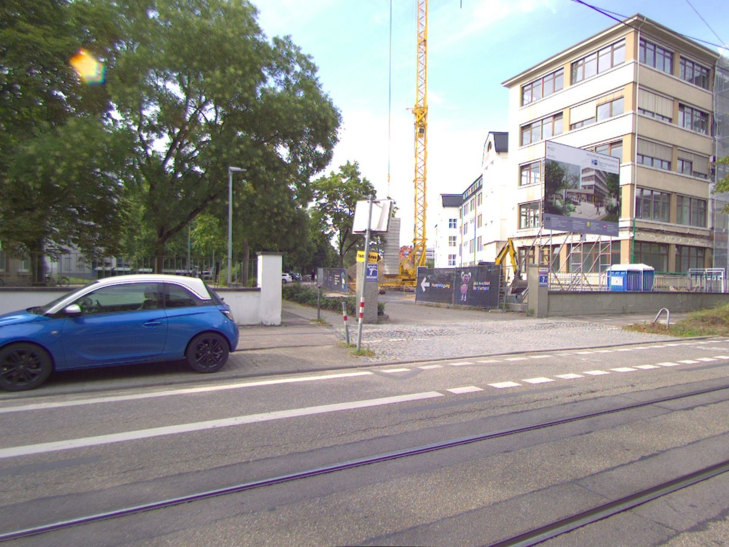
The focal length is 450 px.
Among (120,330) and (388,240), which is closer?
(120,330)

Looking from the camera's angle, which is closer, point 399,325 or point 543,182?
point 399,325

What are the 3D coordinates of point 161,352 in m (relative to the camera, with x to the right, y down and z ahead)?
(-3.03, 1.13, 6.83)

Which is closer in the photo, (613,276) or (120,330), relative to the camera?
(120,330)

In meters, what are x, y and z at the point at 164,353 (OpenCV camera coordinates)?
(-3.00, 1.16, 6.88)

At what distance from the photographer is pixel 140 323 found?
666 centimetres

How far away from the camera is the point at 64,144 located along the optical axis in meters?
15.1

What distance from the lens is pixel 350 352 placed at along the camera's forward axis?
866cm

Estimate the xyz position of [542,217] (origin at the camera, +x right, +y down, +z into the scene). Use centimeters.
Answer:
(727, -218, 1800)

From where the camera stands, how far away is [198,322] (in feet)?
23.2

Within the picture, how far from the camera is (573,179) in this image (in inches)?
744

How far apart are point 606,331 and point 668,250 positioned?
30.7m

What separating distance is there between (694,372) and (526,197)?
38.8 m

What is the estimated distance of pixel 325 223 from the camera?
42.4m

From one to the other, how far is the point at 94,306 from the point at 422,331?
298 inches

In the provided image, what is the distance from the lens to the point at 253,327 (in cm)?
1128

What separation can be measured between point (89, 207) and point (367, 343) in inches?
605

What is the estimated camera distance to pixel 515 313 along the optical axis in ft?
55.4

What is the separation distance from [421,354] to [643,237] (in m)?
34.7

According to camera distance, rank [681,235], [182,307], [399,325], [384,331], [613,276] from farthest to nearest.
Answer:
[681,235], [613,276], [399,325], [384,331], [182,307]

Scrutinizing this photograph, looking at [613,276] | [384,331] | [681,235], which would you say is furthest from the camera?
[681,235]

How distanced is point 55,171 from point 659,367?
676 inches

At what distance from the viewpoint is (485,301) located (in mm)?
19687
